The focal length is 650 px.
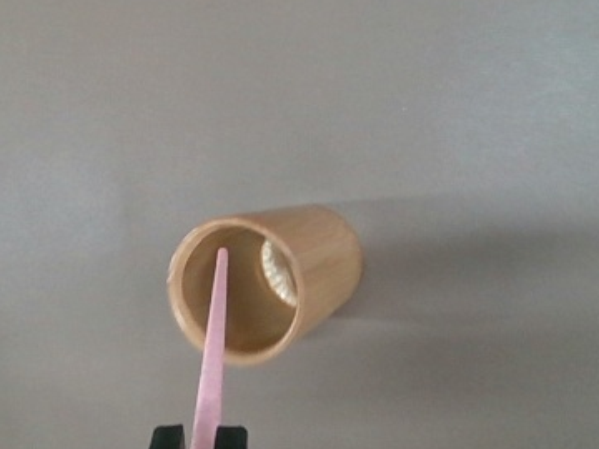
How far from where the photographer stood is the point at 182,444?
0.15 m

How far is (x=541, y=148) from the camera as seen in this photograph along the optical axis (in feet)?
1.33

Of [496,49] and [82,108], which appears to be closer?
[496,49]

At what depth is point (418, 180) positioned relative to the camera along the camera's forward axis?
1.418 feet

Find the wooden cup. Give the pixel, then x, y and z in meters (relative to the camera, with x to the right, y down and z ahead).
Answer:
[272, 283], at (-0.020, 0.042, 0.460)

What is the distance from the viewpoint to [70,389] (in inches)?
21.63

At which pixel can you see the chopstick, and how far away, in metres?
(210, 358), 0.205 metres

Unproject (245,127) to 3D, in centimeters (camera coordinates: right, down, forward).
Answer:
(-4.0, -7.1, 47.2)

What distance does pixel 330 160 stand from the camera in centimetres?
45.2

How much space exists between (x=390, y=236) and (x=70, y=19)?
0.32 m

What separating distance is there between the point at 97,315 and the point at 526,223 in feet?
1.12

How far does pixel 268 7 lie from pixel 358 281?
20.4cm

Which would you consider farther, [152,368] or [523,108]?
[152,368]

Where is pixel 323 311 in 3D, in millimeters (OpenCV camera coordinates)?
(13, 51, 378)

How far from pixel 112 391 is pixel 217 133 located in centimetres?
23.8

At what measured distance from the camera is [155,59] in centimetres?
49.3

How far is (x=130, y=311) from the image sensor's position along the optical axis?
0.52 metres

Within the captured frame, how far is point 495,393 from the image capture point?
427 mm
